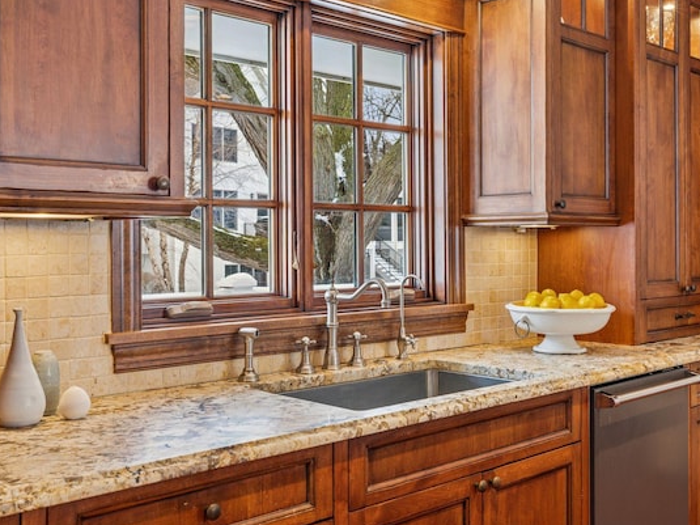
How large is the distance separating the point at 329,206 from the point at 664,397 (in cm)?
137

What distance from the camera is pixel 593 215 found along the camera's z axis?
122 inches

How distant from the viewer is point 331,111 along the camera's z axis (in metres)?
2.90

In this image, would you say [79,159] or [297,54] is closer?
[79,159]

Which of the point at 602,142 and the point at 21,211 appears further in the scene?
the point at 602,142

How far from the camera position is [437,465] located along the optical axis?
6.84 feet

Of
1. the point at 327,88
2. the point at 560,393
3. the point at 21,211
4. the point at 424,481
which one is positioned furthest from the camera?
the point at 327,88

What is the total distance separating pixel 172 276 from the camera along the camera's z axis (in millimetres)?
2466

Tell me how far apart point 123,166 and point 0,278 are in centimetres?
46

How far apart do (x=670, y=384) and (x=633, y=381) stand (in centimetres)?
18

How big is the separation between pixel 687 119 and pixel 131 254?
2.48 meters

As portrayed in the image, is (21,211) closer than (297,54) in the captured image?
Yes

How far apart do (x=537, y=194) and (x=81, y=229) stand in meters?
1.64

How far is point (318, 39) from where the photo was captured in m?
2.85

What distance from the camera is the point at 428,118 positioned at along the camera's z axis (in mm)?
3145

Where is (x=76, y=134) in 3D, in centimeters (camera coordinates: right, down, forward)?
(-58, -27, 171)

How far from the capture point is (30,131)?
64.7 inches

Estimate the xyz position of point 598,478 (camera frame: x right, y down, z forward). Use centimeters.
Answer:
(80, 70, 258)

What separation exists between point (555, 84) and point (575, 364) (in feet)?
3.40

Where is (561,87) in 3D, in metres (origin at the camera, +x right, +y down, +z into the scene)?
(0.80, -0.66, 3.00)

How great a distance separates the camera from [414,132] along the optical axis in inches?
125

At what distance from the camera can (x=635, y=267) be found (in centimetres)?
316

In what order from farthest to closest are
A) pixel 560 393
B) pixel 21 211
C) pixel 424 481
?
pixel 560 393 > pixel 424 481 > pixel 21 211
